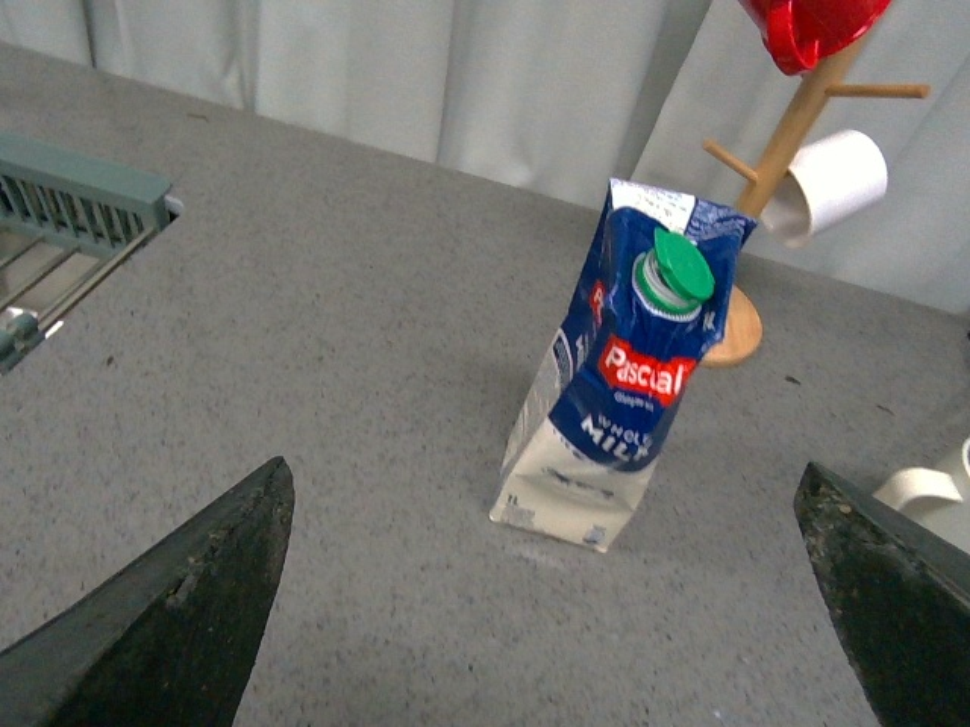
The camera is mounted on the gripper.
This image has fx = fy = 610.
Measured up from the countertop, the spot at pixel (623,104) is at 11.4 cm.
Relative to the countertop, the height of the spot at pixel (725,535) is 0.0 cm.
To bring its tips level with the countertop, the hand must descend 23.4 cm.
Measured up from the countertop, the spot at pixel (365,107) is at 3.9 cm.
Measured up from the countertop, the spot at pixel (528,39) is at 14.2 cm.
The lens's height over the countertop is 32.0 cm.
